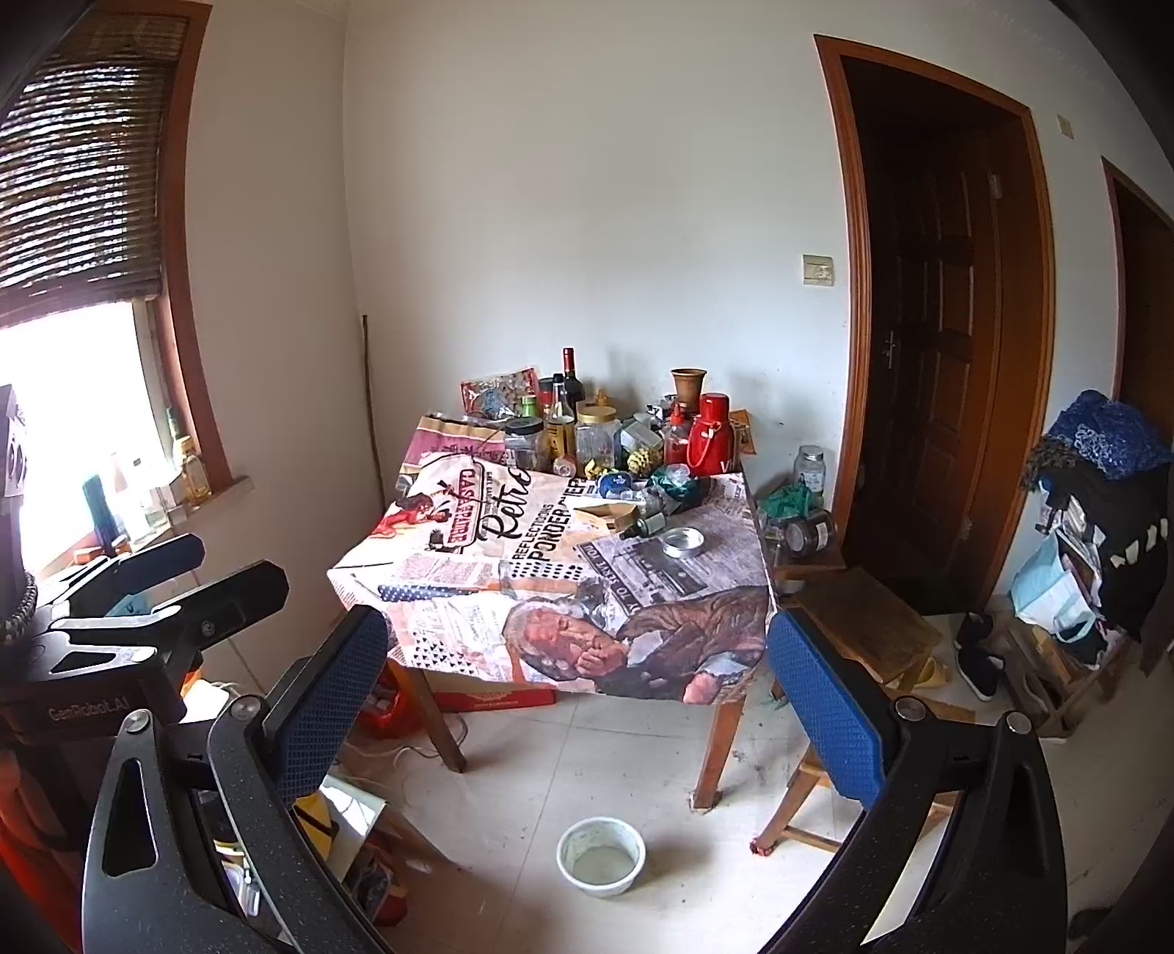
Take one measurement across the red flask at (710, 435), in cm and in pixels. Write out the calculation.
Physical span: about 17.1 cm
Edge pixels: (708, 475), (714, 393)
Span in the image = sqrt((714 - 708)^2 + (475 - 393)^2) = 82 px
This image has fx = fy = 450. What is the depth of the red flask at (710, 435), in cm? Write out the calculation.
Distance = focal length * physical span / span in the image = 450 * 17.1 / 82 = 93.8 cm
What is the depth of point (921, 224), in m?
1.24
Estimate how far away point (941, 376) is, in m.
1.39
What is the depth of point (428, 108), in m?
0.96
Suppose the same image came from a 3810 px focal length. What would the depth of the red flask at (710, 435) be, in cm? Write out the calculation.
Distance = focal length * physical span / span in the image = 3810 * 17.1 / 82 = 794.5 cm
